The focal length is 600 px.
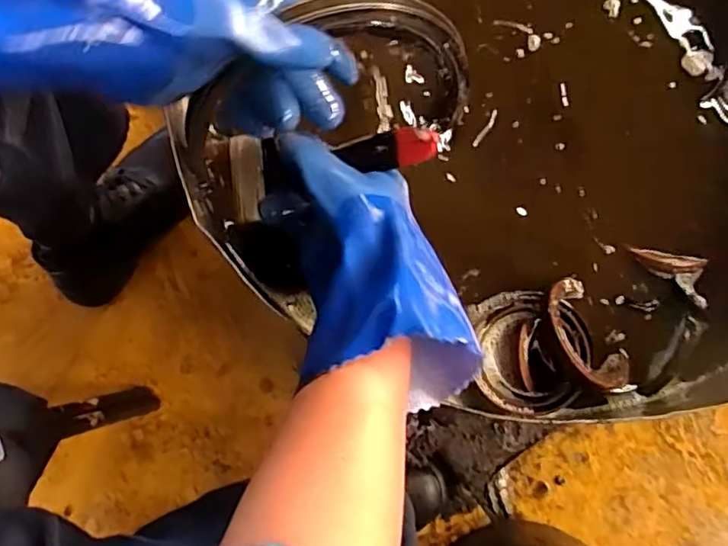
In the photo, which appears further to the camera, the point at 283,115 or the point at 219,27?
the point at 283,115

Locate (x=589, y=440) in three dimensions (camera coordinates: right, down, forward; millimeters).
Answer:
(278, 206, 733)

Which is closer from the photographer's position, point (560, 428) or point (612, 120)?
point (612, 120)

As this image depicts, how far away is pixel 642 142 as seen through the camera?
497mm

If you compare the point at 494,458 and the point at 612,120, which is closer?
the point at 612,120

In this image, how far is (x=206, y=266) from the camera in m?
0.762

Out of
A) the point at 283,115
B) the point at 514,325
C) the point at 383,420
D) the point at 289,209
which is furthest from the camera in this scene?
the point at 514,325

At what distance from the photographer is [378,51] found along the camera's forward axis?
0.497m

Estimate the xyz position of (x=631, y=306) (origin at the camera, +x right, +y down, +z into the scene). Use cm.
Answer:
(21.0, 2.6, 46.8)

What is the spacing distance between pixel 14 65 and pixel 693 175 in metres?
0.487

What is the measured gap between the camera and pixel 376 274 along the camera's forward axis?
329 millimetres

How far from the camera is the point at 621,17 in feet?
1.676

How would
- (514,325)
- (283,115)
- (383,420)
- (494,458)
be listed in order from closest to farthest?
(383,420) < (283,115) < (514,325) < (494,458)

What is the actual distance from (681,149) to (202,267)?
0.549m

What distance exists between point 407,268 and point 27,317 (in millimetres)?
618

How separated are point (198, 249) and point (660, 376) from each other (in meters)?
0.548

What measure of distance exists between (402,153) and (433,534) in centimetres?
50.6

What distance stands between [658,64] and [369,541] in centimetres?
46.1

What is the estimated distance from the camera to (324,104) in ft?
1.271

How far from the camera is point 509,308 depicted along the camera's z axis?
456 millimetres

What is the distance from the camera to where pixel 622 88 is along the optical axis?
50.2cm

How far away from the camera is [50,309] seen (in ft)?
2.465

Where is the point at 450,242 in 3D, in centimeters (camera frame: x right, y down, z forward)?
(7.0, -2.5, 47.8)
